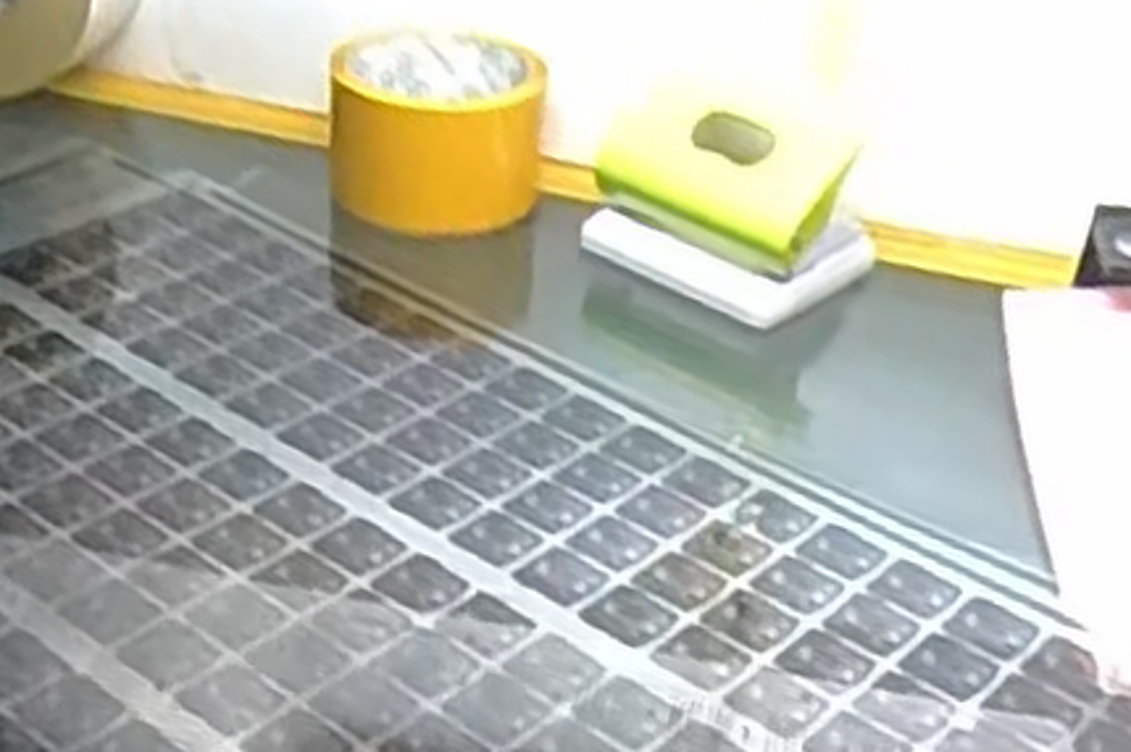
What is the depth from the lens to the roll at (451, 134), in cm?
74.5
